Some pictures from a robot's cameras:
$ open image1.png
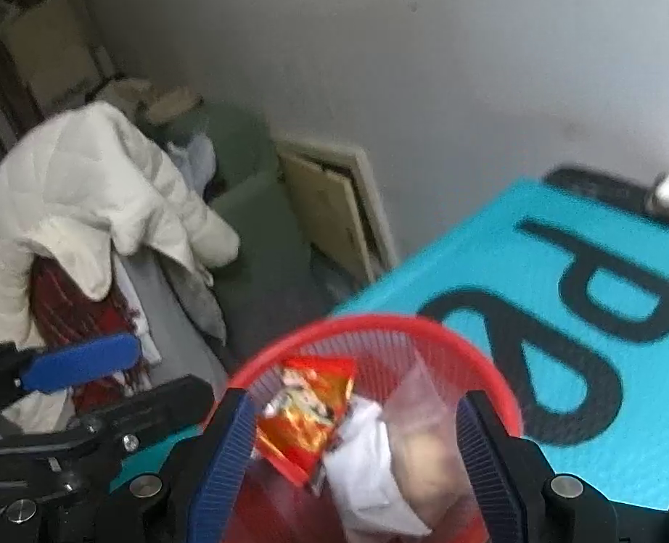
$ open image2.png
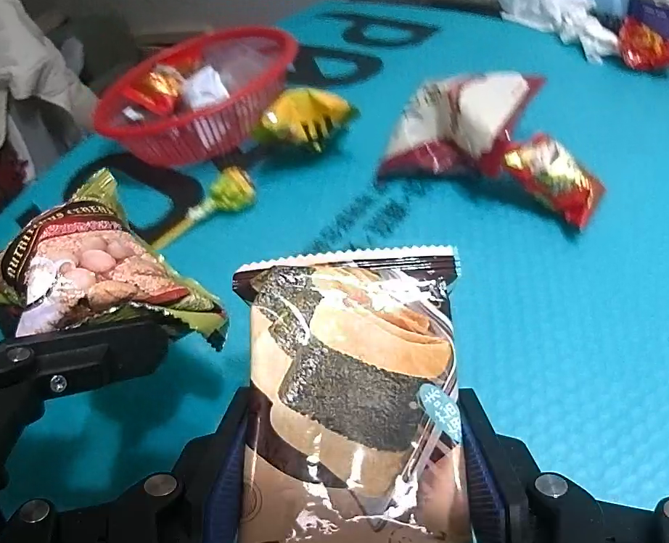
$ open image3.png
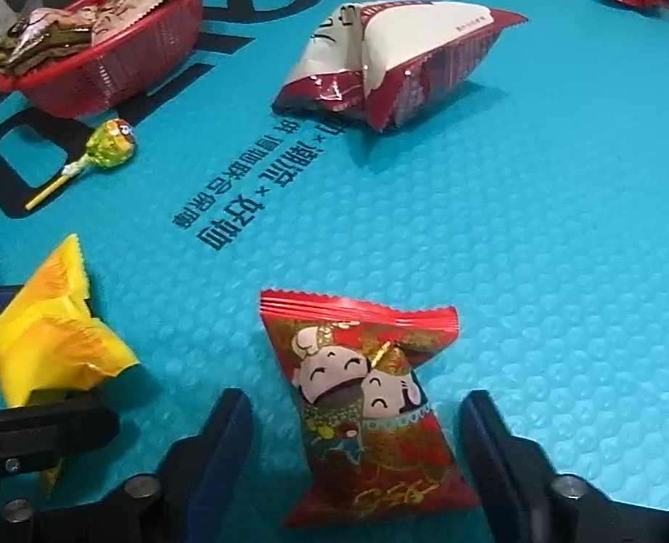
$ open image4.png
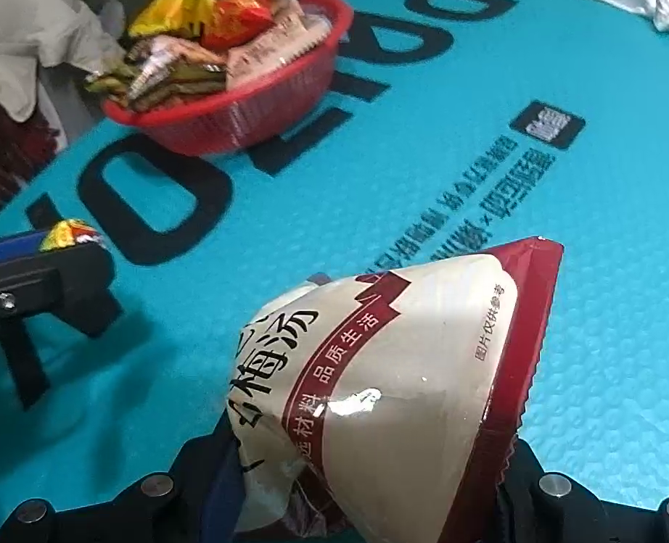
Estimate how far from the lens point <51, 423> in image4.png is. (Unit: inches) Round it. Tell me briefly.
Point <51, 423> in image4.png is at a depth of 7 inches.
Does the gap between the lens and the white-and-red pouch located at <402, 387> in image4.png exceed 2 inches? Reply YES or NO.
YES
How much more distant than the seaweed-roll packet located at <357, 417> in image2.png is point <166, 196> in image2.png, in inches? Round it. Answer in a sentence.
The range offset of point <166, 196> in image2.png beyond the seaweed-roll packet located at <357, 417> in image2.png is 8 inches.
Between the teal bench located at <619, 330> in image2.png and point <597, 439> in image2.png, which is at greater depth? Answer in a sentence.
Comparing the teal bench located at <619, 330> in image2.png with point <597, 439> in image2.png, the object at greater depth is the teal bench located at <619, 330> in image2.png.
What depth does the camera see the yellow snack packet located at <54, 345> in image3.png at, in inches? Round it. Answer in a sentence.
The camera sees the yellow snack packet located at <54, 345> in image3.png at a depth of 5 inches.
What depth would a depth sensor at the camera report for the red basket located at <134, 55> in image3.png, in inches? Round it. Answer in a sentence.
The red basket located at <134, 55> in image3.png is at a depth of 9 inches.
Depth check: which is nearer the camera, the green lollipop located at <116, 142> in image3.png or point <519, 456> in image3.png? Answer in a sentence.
Measured from the camera, the closer of the green lollipop located at <116, 142> in image3.png and point <519, 456> in image3.png is point <519, 456> in image3.png.
